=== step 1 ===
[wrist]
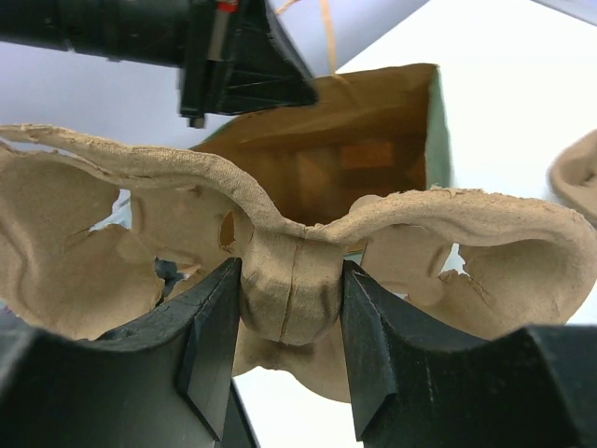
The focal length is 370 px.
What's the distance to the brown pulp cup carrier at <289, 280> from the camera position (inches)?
4.9 in from the camera.
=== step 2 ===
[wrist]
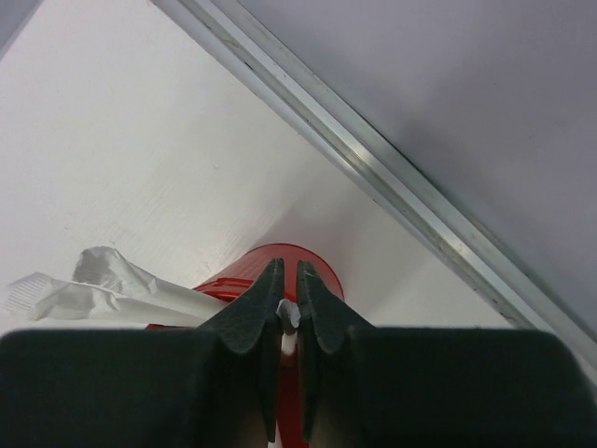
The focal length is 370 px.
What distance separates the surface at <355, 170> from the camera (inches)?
Approximately 11.8 in.
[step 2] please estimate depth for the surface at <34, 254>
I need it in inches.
Roughly 12.8 in.
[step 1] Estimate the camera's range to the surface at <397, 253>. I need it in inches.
5.7 in, roughly.
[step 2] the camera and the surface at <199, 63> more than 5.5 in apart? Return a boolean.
true
